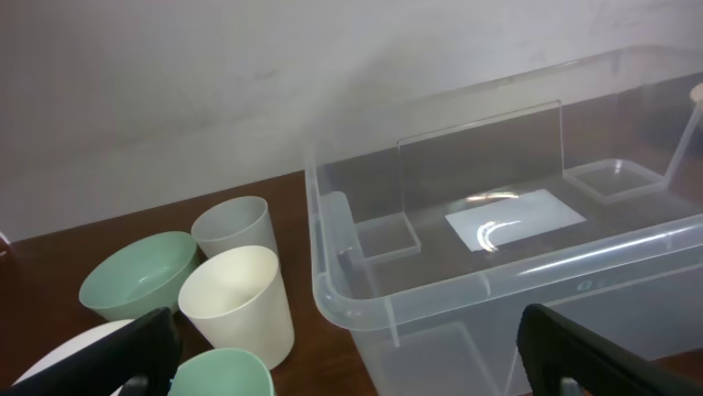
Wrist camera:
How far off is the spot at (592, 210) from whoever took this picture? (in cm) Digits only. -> 37.4
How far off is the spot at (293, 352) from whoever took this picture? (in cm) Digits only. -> 30.8
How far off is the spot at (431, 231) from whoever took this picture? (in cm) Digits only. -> 40.2
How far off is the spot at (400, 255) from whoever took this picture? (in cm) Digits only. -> 37.8
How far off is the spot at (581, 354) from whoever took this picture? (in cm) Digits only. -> 7.1
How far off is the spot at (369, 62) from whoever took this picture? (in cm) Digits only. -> 56.4
